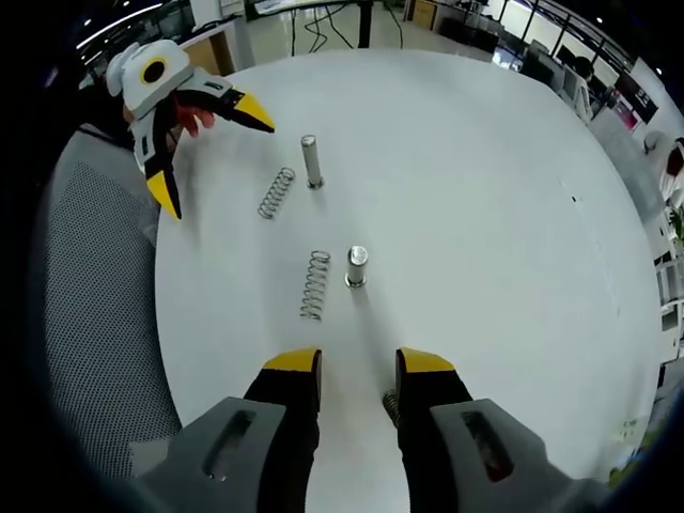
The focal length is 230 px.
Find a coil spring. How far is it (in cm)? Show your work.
Position in the image: (319, 262)
Edge pixels: (310, 317), (321, 251)
Size in the image = √((321 - 310)² + (317 - 251)²) = 67 px
True size ≈ 5.5 cm
Depth = focal length × true size / size in the image = 230 × 5.5 / 67 = 18.9 cm
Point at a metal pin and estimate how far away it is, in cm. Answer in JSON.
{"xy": [314, 182], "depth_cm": 20.2}
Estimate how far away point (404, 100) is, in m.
0.277
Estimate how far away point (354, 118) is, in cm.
25.5
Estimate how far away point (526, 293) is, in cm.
17.5
